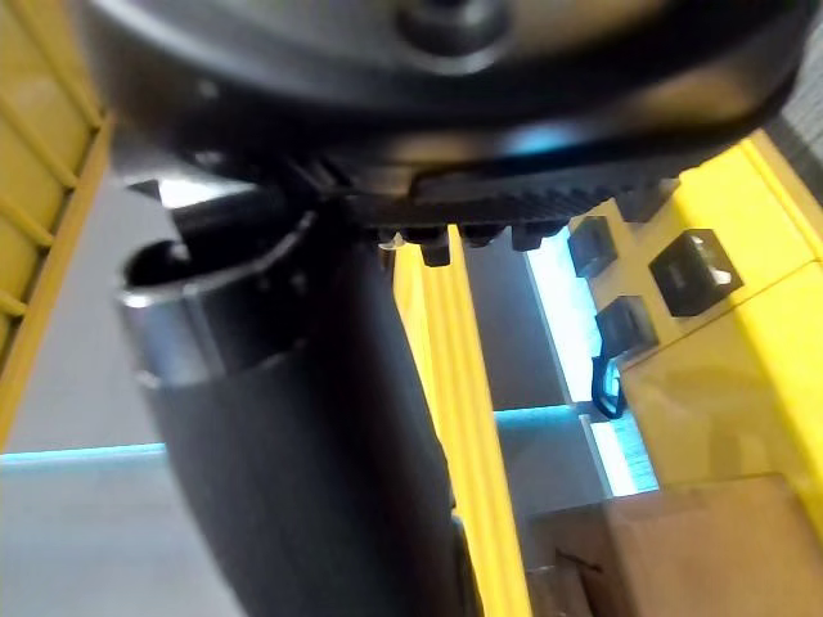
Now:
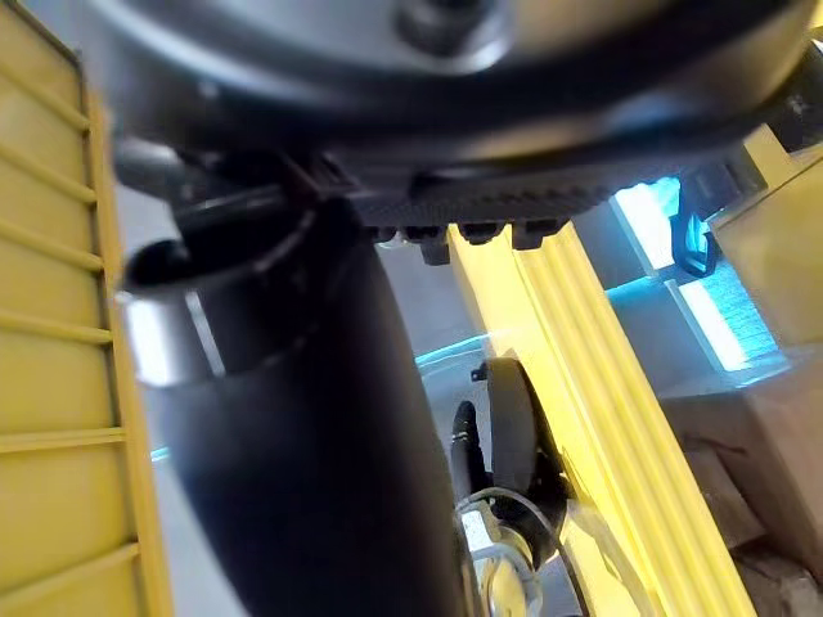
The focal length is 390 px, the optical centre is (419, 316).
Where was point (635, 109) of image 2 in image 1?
on the gripper
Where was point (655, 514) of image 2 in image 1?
hidden
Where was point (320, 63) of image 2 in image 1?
on the gripper
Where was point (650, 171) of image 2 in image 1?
on the gripper
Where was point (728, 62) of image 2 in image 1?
on the gripper
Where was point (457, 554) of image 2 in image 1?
on the gripper
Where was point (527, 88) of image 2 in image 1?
on the gripper
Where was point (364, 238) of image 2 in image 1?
on the gripper
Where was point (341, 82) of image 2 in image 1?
on the gripper
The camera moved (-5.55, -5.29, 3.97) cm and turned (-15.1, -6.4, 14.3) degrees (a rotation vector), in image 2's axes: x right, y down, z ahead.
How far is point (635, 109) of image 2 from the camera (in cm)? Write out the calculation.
Same point in image 1: it moves with the camera, so can't triangulate
Depth ~ 4.8 cm
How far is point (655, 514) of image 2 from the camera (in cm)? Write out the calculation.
Same point in image 1: hidden, so can't triangulate
Depth ~ 21.2 cm
